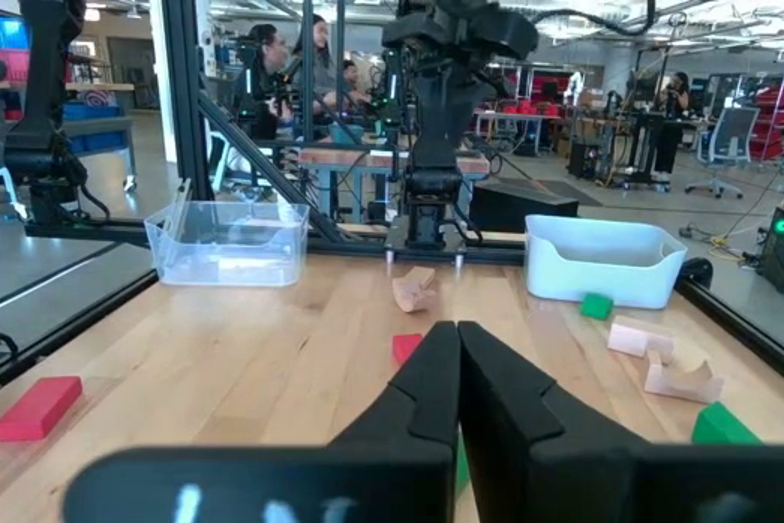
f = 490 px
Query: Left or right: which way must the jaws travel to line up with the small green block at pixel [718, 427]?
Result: right
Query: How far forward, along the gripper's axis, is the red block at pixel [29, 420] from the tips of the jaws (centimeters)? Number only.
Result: 19.2
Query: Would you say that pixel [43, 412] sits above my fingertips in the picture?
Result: no
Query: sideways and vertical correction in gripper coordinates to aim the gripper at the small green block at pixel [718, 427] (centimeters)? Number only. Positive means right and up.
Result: 22.6, -19.1
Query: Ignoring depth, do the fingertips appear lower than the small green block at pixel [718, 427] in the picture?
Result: no
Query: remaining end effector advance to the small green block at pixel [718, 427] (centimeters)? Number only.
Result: 20.7
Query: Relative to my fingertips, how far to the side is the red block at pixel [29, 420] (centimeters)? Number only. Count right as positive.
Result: -29.2
